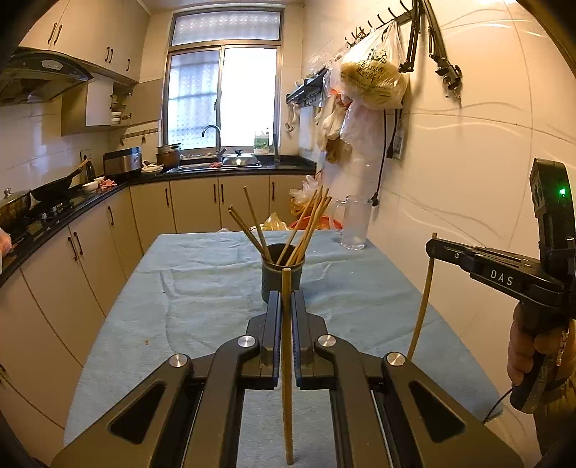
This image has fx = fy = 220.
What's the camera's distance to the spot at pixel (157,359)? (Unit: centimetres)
It's about 26.9 centimetres away.
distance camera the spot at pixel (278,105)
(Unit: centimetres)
Roughly 177.7 centimetres.
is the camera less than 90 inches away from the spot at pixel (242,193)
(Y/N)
Y
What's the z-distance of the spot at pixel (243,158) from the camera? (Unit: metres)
It's roughly 1.613 metres from the lens.
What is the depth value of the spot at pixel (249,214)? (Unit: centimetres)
The camera is 161.4 centimetres from the spot at pixel (249,214).
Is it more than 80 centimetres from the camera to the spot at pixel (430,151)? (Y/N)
N
